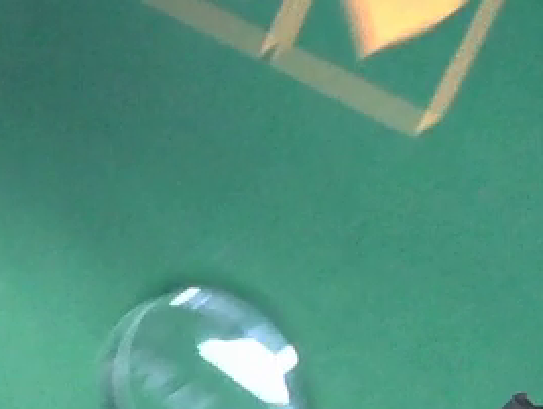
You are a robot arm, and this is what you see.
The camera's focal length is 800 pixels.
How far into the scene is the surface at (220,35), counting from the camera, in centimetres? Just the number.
21.1

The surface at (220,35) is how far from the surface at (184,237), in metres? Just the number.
0.056

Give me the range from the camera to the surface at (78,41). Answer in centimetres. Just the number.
23.4

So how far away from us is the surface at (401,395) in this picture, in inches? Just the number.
7.8

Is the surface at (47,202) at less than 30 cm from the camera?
yes

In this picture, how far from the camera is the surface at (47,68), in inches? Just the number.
9.5

